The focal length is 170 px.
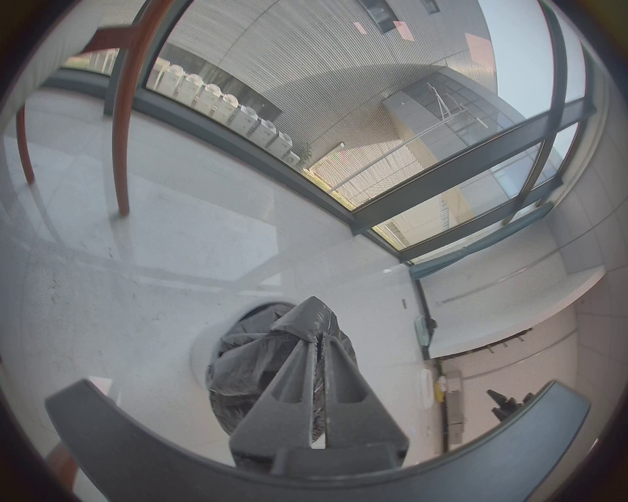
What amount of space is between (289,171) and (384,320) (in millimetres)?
1163

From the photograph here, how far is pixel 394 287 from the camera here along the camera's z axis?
164.8 centimetres

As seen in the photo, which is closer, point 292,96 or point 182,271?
point 182,271

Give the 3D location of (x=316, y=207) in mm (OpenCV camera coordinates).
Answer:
(14, -247, 957)

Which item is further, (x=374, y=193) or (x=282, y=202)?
(x=374, y=193)

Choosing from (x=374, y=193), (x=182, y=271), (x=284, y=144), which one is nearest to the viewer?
(x=182, y=271)

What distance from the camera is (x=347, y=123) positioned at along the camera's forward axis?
0.695 m

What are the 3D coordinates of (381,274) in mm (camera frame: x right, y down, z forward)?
(591, 210, 1437)

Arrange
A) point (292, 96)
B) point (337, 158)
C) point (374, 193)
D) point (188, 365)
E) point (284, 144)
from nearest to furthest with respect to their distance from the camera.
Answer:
1. point (188, 365)
2. point (292, 96)
3. point (284, 144)
4. point (337, 158)
5. point (374, 193)

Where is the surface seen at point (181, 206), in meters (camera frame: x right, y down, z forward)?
(-0.357, -0.119, 0.374)

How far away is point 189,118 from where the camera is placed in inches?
15.57

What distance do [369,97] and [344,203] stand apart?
68.8 cm

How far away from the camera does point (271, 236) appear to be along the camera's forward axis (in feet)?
1.997

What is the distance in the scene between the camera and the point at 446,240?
1929mm

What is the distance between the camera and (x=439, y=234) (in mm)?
1957

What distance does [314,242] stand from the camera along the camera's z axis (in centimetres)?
81.5

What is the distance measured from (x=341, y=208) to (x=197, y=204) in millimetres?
884

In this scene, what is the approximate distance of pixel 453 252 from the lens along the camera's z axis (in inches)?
94.27

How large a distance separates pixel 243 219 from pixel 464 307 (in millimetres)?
3613

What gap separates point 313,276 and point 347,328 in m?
0.316

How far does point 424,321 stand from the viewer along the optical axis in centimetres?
215.6

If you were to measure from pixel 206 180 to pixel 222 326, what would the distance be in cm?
43.3

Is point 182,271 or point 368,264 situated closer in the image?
point 182,271
